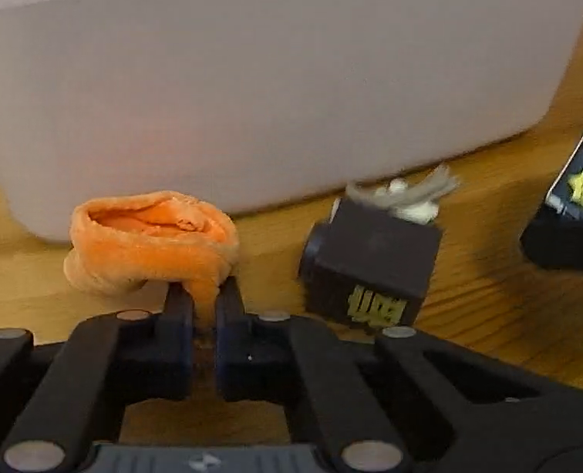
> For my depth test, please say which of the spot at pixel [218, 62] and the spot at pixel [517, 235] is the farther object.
The spot at pixel [517, 235]
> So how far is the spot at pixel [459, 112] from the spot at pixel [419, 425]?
7.1 inches
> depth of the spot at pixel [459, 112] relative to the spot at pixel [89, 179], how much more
1.9 inches
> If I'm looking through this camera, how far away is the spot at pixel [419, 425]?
3.2 inches
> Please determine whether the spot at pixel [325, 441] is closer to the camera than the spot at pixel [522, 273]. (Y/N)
Y
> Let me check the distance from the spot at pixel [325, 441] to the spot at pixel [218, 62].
5.0 inches
